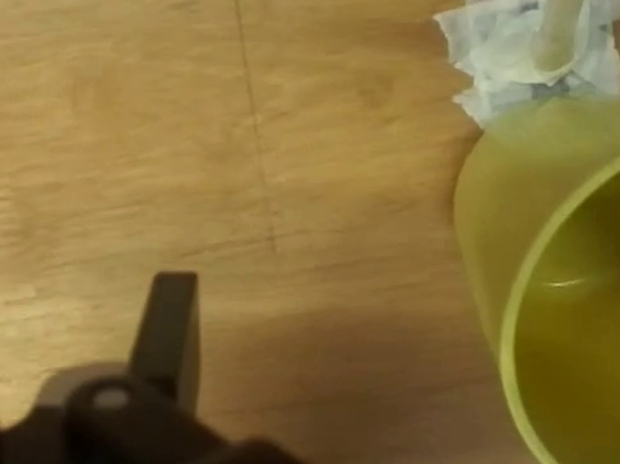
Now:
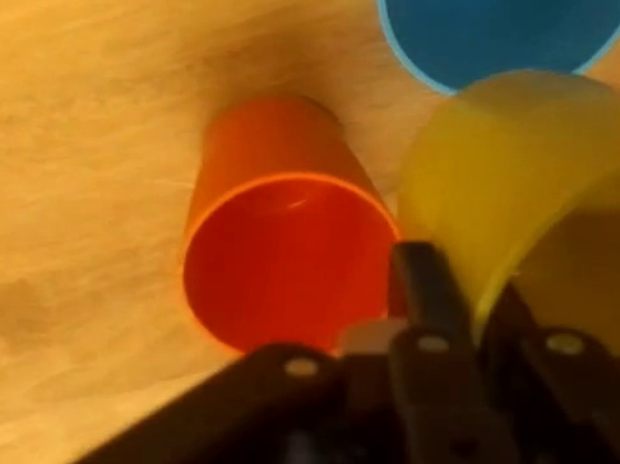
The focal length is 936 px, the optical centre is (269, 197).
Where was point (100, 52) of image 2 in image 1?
out of view
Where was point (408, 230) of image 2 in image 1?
moved
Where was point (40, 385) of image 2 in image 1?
out of view
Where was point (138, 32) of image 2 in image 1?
out of view
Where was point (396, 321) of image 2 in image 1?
on the gripper
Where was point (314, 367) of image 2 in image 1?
on the gripper
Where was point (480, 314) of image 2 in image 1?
on the gripper
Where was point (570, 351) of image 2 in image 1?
on the gripper
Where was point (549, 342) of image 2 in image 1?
on the gripper
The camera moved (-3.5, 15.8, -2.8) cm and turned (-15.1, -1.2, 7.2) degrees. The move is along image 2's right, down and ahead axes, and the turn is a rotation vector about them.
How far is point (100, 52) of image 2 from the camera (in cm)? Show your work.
Match in image 1: out of view, so can't triangulate
Estimated depth ≈ 35.0 cm
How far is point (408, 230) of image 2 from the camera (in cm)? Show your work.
Match in image 1: it moved, so can't triangulate
Estimated depth ≈ 18.9 cm
